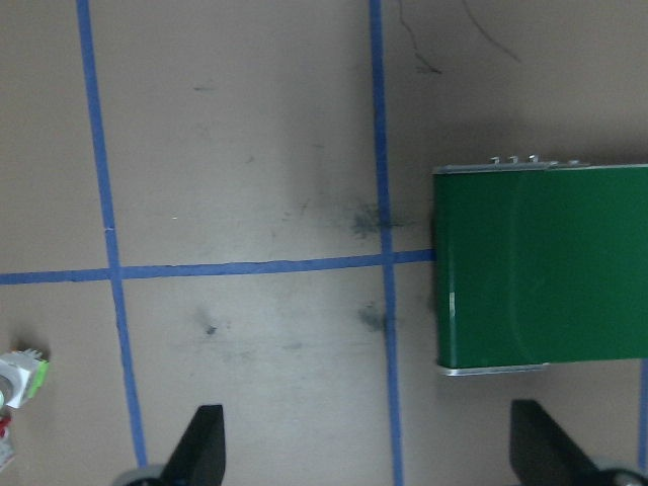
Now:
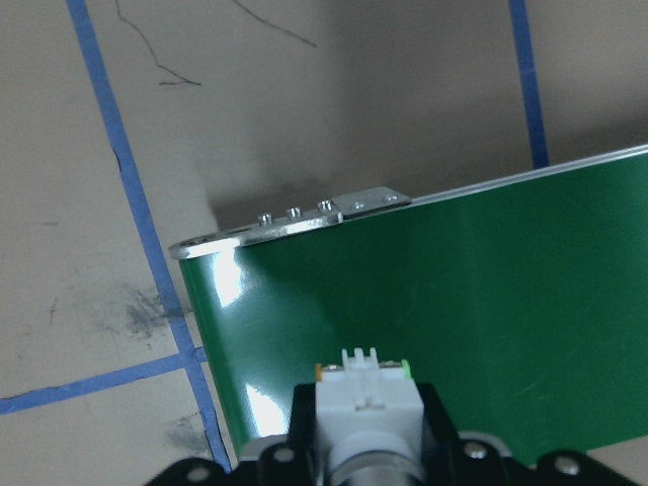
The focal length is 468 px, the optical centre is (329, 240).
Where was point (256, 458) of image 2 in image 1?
on the gripper
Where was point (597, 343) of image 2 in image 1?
out of view
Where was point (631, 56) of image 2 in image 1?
out of view
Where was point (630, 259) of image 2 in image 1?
out of view
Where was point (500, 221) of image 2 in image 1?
out of view
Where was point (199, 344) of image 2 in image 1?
[396, 250]
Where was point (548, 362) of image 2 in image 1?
out of view
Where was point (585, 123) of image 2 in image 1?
out of view
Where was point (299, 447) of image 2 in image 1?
on the gripper
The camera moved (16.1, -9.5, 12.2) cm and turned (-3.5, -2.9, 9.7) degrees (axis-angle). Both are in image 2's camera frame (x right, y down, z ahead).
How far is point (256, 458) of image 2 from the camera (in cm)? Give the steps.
In image 1: it moves with the camera, so can't triangulate
Depth by eye ≈ 11.2 cm
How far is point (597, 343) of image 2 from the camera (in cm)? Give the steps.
In image 1: out of view, so can't triangulate
Depth by eye ≈ 24.1 cm
